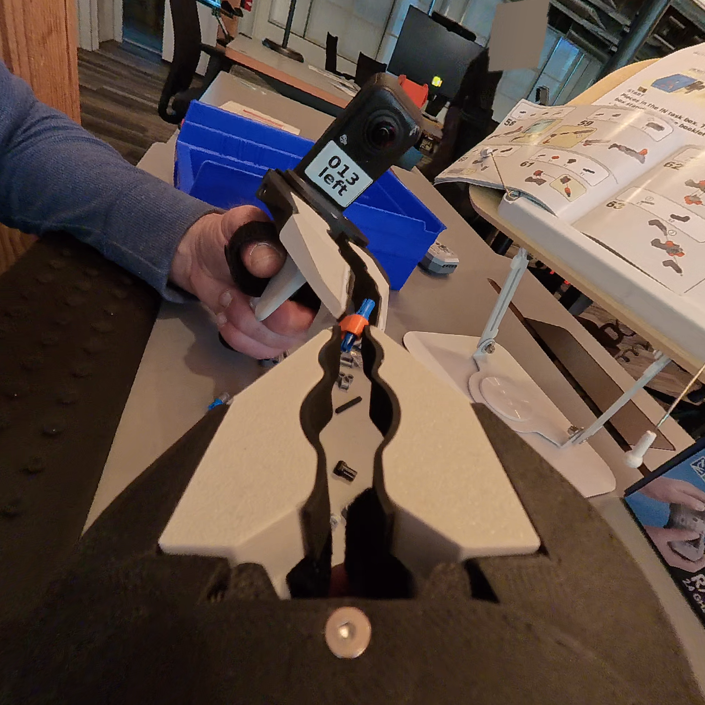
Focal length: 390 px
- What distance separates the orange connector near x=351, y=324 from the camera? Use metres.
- 0.145 metres
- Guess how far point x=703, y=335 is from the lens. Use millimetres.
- 236 millimetres
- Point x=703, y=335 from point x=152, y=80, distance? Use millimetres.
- 5194 millimetres
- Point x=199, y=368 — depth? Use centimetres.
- 29.8 centimetres
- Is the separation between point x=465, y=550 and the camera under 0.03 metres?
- no
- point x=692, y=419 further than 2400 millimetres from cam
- no
